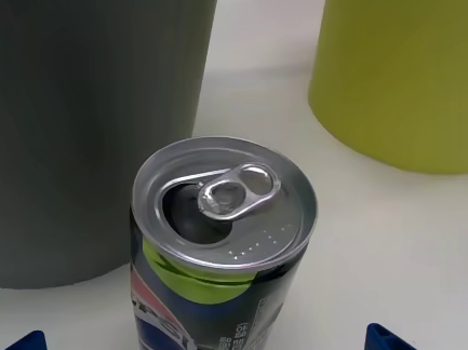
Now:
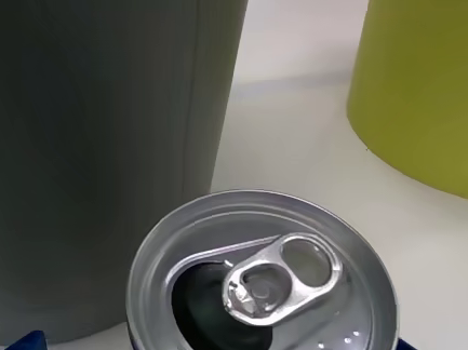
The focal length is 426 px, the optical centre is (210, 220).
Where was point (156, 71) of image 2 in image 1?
[146, 49]
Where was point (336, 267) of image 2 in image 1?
[276, 182]
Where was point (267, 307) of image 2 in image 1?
[228, 209]
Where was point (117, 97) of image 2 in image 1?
[116, 68]
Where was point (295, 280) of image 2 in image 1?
[248, 191]
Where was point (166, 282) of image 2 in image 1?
[159, 194]
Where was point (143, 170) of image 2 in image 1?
[134, 130]
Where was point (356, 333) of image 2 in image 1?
[289, 225]
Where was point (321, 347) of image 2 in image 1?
[265, 232]
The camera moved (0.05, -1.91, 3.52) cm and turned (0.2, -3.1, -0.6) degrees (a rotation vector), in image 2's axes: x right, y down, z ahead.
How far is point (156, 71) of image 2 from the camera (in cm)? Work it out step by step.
In image 1: (146, 49)
Lens distortion: small
Corrected for the turn = (146, 49) rotated by (-0.2, 3.1, 0.6) degrees = (171, 51)
Shift in y = 51 - 71 = -20 px
Pixels from centre = 51 - 220 = -169 px
Depth = (focal length · move down - pixels from centre · move ahead) / shift = (426 · (-1.91) - (-169) · 3.52) / (-20) = (-813.66 - (-594.88)) / (-20) = -218.78 / (-20) = 10.9 cm
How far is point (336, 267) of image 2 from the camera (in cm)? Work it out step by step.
In image 1: (276, 182)
Lens distortion: small
Corrected for the turn = (276, 182) rotated by (-0.2, 3.1, 0.6) degrees = (300, 184)
Shift in y = 184 - 267 = -83 px
Pixels from centre = 184 - 220 = -36 px
Depth = (focal length · move down - pixels from centre · move ahead) / shift = (426 · (-1.91) - (-36) · 3.52) / (-83) = (-813.66 - (-126.72)) / (-83) = -686.94 / (-83) = 8.3 cm
